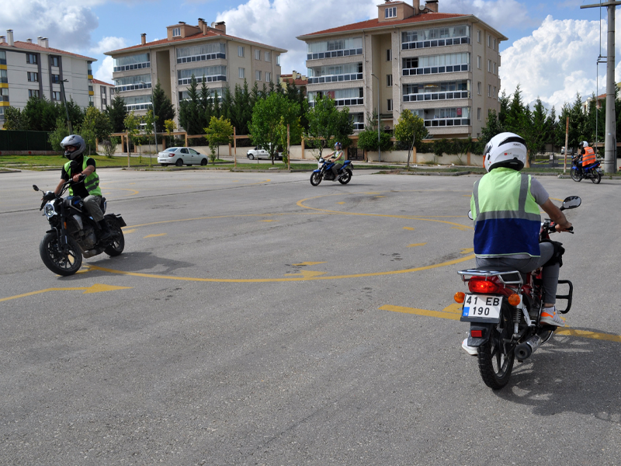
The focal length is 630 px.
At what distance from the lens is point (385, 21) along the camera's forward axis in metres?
69.4

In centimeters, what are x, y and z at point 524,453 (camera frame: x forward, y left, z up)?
(333, -114, -117)

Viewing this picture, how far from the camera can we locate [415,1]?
7131cm

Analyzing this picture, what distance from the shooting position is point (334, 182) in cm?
2644

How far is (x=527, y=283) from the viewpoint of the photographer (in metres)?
4.55

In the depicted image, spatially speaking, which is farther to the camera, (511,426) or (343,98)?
(343,98)

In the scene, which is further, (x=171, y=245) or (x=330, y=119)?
(x=330, y=119)

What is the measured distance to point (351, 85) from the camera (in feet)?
234

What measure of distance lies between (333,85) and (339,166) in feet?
164

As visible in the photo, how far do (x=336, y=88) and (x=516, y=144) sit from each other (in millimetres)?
69669

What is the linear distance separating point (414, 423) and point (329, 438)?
54cm

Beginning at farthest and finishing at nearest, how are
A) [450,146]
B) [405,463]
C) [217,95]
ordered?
[217,95] > [450,146] > [405,463]

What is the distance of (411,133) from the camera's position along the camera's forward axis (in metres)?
49.5

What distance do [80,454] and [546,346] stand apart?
11.8ft

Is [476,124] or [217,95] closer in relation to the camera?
[476,124]

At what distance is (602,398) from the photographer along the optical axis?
4027mm

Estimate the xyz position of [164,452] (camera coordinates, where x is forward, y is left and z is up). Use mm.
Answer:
(3355, 784, -1175)

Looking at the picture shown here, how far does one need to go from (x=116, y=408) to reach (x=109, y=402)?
0.11 m

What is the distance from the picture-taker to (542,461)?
3234 millimetres

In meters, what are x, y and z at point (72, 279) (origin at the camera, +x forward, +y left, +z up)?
(7.91, 3.01, -0.59)

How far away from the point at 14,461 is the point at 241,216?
11111 mm

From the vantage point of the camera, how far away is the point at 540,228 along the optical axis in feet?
15.5

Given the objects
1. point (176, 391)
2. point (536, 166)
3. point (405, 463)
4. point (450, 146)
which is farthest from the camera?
point (450, 146)
